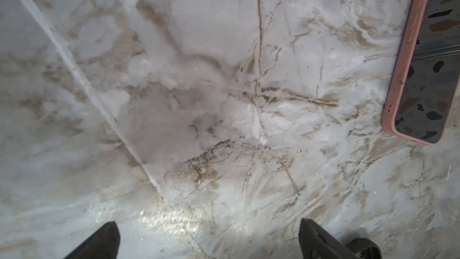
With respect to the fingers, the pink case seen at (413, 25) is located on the right.
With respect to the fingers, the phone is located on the right.
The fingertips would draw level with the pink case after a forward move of 13.1cm.
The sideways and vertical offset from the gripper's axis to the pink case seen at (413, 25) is 19.4cm to the right and 9.1cm up.
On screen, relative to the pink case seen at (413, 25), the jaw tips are lower.
